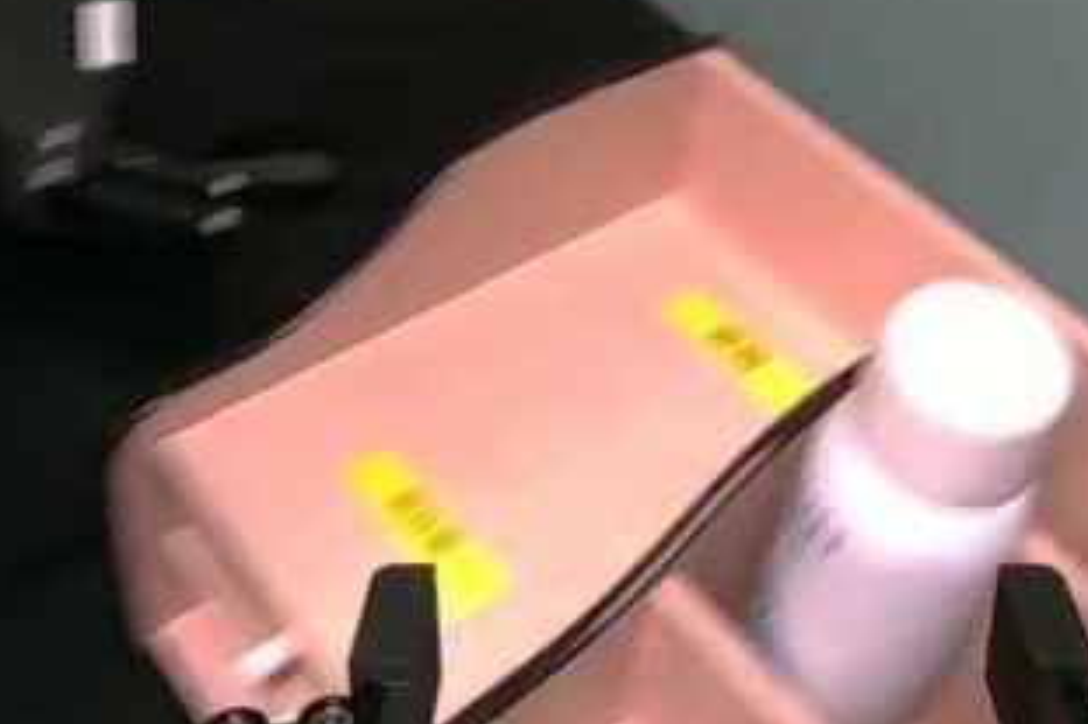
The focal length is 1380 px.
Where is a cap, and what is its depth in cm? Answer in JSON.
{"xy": [960, 396], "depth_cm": 23.6}
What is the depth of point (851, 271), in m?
0.378
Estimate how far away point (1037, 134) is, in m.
0.519
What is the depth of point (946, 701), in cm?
32.4
